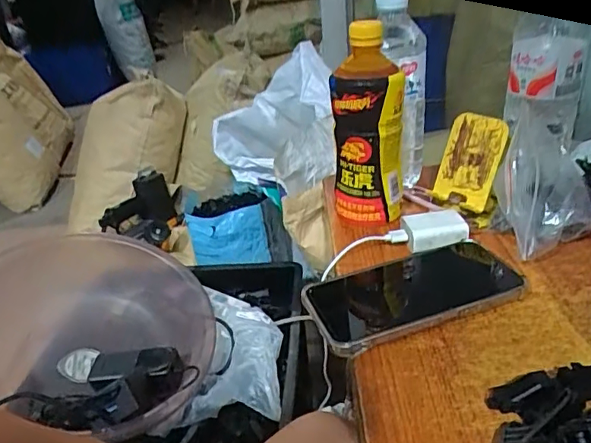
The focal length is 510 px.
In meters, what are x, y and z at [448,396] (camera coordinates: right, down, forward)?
(0.098, 0.113, 0.330)

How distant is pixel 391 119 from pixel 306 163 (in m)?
0.379

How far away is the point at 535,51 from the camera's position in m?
0.492

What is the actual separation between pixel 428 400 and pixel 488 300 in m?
0.106

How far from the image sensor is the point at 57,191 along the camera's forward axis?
228.1cm

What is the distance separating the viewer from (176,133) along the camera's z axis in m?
1.439

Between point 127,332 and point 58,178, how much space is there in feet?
5.659

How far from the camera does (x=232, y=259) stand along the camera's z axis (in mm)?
1026

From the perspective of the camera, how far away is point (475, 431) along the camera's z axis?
30.7 centimetres

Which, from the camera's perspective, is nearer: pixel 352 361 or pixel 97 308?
pixel 352 361

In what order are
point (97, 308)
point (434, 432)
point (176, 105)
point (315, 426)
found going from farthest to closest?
point (176, 105) > point (97, 308) > point (315, 426) > point (434, 432)

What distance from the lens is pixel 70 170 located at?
2.391m

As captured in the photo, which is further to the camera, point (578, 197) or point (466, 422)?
point (578, 197)

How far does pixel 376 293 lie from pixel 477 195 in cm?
15.5

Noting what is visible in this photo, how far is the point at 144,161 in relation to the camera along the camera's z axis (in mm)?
1388

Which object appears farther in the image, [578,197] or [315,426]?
[578,197]

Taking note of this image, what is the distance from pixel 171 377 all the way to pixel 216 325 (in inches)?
4.29

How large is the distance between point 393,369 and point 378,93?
0.232 meters

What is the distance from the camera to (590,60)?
0.491 m

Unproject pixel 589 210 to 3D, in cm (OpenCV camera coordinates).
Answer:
(25.4, -1.0, 44.3)

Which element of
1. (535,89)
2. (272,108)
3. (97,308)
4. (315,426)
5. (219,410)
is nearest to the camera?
(315,426)

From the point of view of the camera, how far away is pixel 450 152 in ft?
1.676

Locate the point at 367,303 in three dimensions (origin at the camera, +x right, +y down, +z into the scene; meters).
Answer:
(0.081, 0.093, 0.580)
